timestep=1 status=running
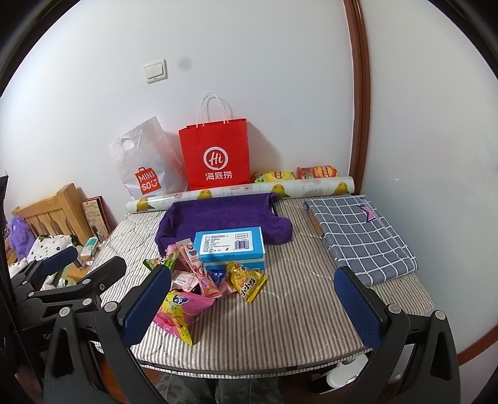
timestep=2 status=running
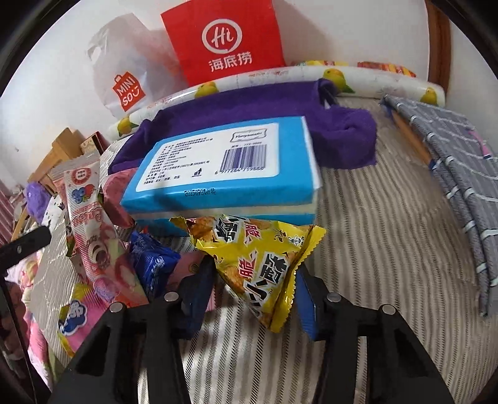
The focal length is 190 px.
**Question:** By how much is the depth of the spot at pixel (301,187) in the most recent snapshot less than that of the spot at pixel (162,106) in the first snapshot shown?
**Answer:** 500 mm

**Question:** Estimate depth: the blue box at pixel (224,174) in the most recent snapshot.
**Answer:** 120 mm

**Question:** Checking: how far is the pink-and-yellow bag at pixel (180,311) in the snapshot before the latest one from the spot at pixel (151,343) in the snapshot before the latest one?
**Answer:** 111 mm

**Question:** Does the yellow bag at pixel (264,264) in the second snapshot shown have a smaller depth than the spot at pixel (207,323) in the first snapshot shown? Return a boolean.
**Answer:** True

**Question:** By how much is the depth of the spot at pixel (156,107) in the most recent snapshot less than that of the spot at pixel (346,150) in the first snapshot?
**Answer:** 404 mm

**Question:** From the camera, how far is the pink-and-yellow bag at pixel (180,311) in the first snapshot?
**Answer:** 272 mm

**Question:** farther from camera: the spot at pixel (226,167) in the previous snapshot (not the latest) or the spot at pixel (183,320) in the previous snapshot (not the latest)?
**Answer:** The spot at pixel (226,167) in the previous snapshot (not the latest)

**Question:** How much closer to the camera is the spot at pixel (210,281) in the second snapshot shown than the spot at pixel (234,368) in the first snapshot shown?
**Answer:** 142 mm

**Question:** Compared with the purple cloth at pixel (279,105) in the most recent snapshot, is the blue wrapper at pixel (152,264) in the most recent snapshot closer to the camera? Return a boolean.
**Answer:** True

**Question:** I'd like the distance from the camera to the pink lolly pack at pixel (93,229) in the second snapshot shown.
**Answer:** 82 mm

